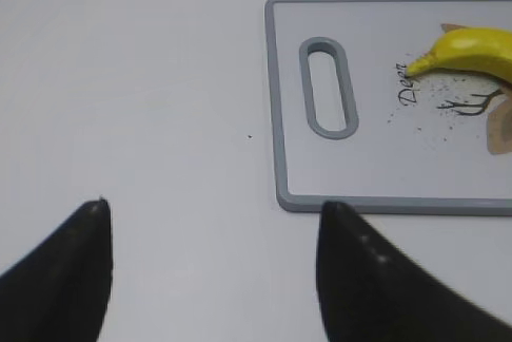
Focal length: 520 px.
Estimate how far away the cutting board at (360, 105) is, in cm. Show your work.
Real size ≈ 18.0 cm
Edge pixels: (271, 105), (498, 105)
Size in the image = 498 - 271 = 227 px
Depth = focal length × real size / size in the image = 520 × 18.0 / 227 = 41.2 cm
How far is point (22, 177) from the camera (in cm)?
39.1
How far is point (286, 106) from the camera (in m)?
0.423
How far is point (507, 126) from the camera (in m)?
0.403
